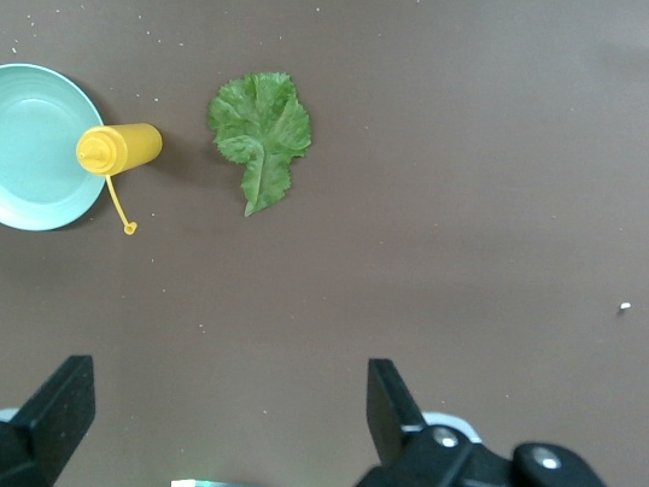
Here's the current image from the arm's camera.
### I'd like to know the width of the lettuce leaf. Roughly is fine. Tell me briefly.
0.11 m or so.

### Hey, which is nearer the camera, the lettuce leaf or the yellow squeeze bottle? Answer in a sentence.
The yellow squeeze bottle is closer.

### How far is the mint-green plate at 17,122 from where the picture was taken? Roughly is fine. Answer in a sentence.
It's roughly 0.57 m from the lens.

